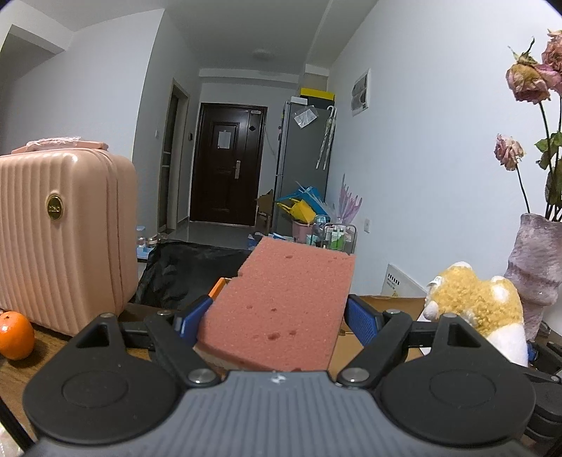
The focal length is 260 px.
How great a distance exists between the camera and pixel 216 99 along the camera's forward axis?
4.076 meters

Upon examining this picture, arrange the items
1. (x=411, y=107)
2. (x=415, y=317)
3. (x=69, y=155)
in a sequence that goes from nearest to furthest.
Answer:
(x=69, y=155) → (x=415, y=317) → (x=411, y=107)

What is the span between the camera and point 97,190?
22.5cm

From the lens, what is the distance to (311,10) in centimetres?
189.2

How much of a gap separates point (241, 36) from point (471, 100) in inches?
119.18

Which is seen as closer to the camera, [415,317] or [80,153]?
[80,153]

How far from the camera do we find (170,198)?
3599 millimetres

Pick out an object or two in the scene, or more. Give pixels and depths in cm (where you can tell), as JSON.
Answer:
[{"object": "pink suitcase", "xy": [59, 235], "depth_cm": 20.4}, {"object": "open cardboard box", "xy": [383, 306]}, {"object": "pink sponge", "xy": [281, 306], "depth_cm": 13.1}, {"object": "orange", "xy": [14, 334]}]

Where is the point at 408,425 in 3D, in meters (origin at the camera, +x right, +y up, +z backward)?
(0.026, -0.039, -0.038)

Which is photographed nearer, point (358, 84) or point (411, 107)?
point (411, 107)

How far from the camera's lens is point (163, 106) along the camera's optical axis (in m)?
2.651

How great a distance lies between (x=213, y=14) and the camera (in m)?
2.052

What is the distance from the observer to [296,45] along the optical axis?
2758mm

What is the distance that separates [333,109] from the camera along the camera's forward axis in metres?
2.631

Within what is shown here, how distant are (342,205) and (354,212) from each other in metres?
0.289

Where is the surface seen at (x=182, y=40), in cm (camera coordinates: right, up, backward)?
(-127.0, 254.6, -257.6)

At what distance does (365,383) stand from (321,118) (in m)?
2.939

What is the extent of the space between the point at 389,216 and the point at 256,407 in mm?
1498
